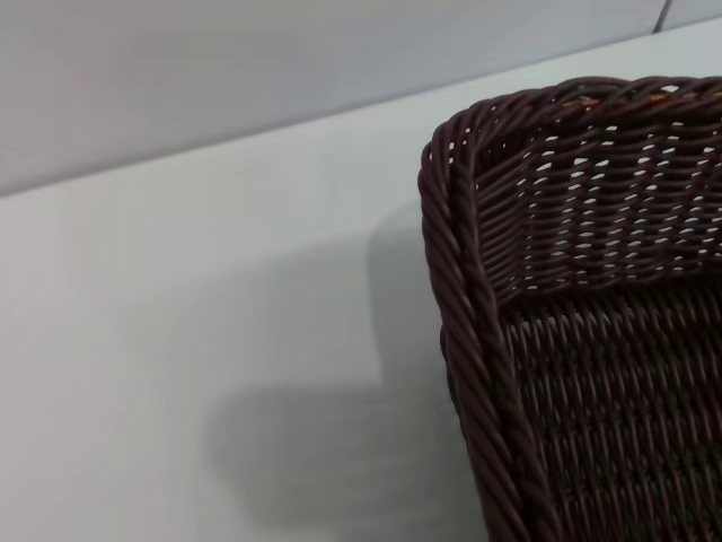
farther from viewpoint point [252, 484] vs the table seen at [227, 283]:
table seen at [227, 283]
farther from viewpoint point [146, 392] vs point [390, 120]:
point [390, 120]
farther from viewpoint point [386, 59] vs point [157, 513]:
point [386, 59]
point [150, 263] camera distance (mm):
390
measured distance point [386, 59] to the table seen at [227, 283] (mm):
162
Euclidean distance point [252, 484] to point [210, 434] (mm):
33
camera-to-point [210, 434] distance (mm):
340
